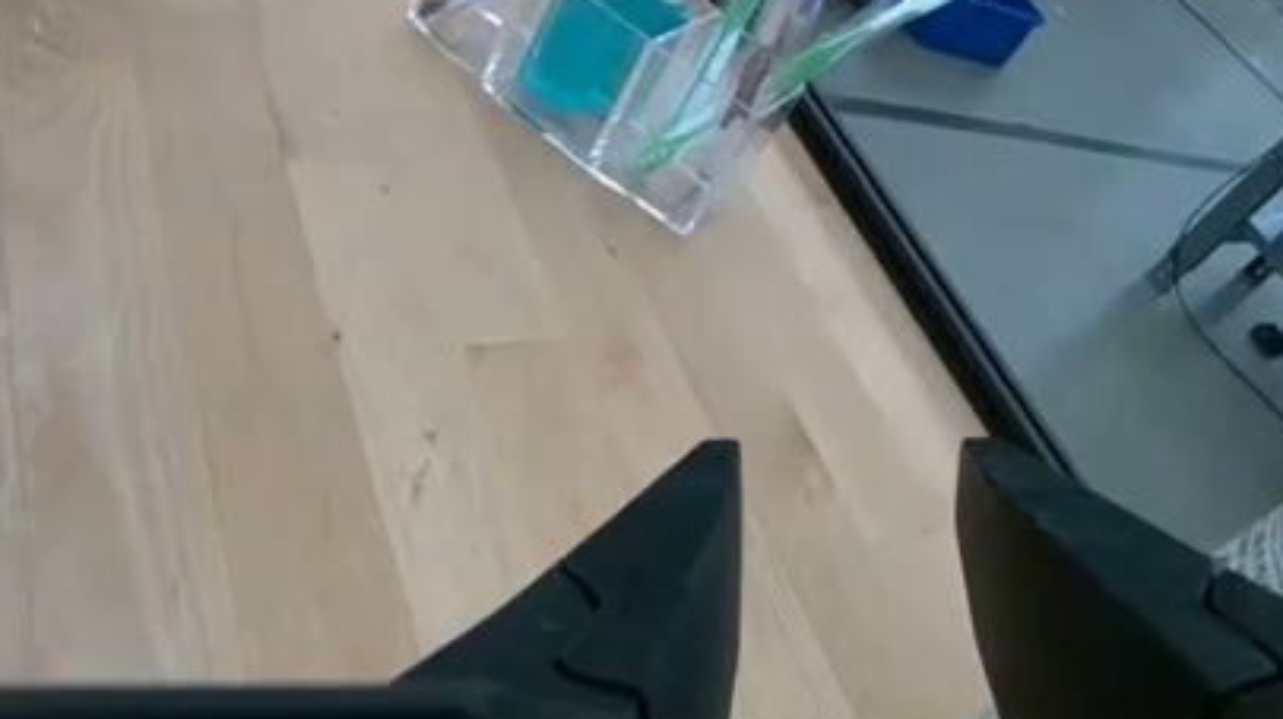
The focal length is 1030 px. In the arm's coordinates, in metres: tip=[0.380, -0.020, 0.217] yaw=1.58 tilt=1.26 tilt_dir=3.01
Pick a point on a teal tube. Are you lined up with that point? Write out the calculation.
Teal tube: at (587, 45)
Going straight down, the gripper lands: below the image
Error right in the image ≈ -0.026 m
Error up in the image ≈ 0.377 m
Image right, in the arm's axes = (cos(yaw), sin(yaw)) = (cos(1.58), sin(1.58)) = (-0.009, 1.000)
Image up, in the arm's axes = (-sin(yaw), cos(yaw)) = (-1.000, -0.009)
Move = error right × image right + error up × image up = -0.026 × (-0.009, 1.000) + 0.377 × (-1.000, -0.009) = (-0.377, -0.029) m
New position = tip + move = (0.380, -0.020) + (-0.377, -0.029) = (0.003, -0.049) m
Length of the move = √((-0.377)² + (-0.029)²) = 0.378 m
Lined up (within 0.02 m)? 0.378 ≥ 0.02, so no
